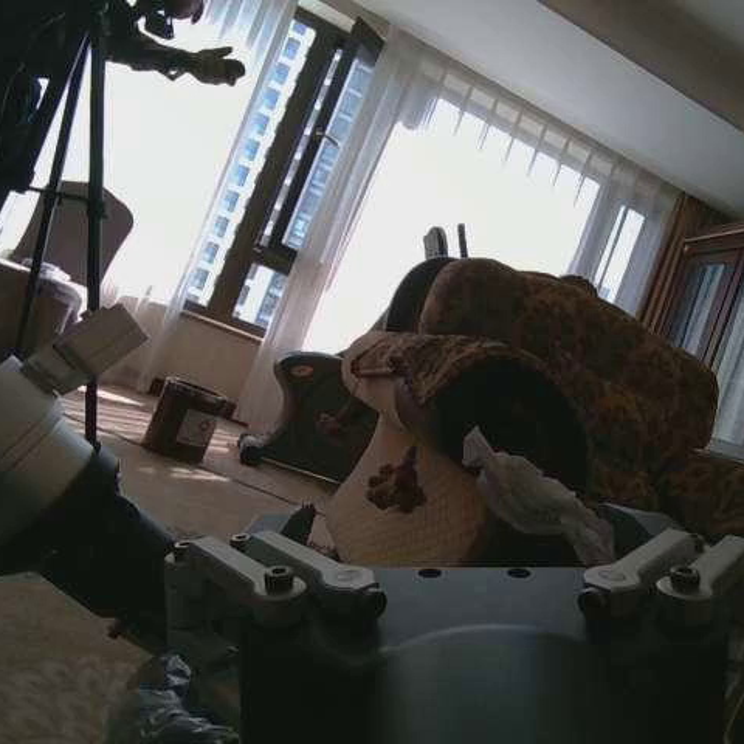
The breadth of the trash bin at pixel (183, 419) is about 20 centimeters.
